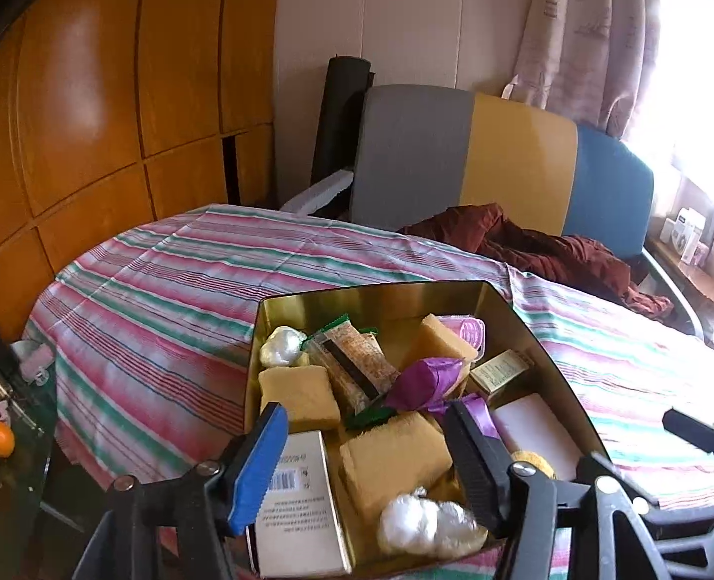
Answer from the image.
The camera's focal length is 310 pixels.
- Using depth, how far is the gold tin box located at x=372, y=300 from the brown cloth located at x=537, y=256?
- 16.5 inches.
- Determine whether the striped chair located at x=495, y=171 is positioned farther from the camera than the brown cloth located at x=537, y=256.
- Yes.
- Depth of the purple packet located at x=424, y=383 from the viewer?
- 8.2 inches.
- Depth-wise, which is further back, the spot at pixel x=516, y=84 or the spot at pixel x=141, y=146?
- The spot at pixel x=516, y=84.
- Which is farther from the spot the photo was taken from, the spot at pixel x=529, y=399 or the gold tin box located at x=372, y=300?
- The gold tin box located at x=372, y=300.
